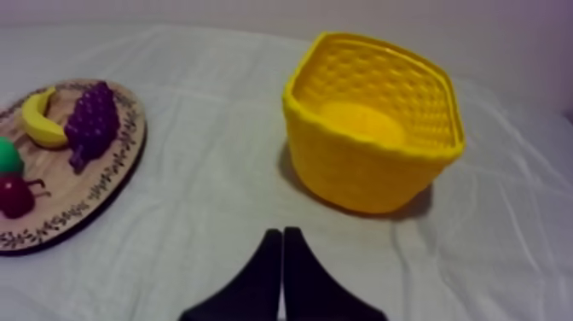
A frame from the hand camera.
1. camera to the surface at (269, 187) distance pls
~0.352 metres
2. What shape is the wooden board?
Round or oval, and flat.
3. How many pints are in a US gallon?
There are 8 pints in a US gallon.
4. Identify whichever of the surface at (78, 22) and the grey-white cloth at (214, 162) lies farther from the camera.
The surface at (78, 22)
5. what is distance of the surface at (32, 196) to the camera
~0.282 metres
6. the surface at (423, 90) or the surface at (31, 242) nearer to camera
The surface at (31, 242)
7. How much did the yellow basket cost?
Can't tell from the photo.
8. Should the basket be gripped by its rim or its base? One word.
Rim
